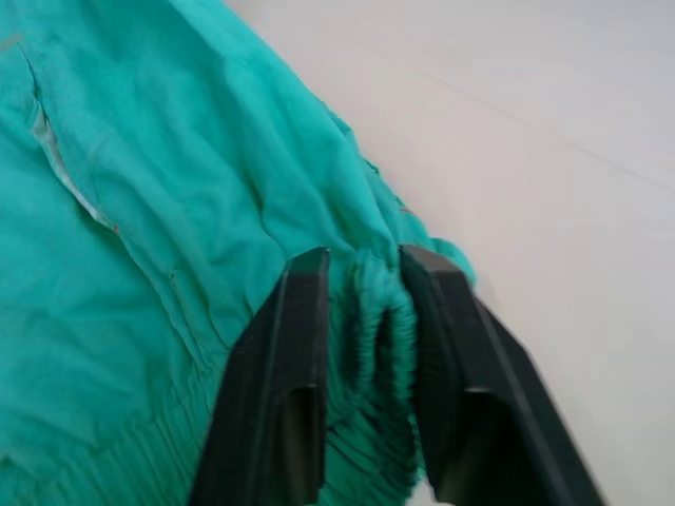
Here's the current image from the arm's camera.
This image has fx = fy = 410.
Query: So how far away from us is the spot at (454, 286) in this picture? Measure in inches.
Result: 2.9 in
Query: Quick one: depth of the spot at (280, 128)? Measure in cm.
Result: 12.2 cm
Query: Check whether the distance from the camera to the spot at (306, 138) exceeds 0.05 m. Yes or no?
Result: Yes
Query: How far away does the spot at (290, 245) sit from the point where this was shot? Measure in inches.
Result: 4.3 in
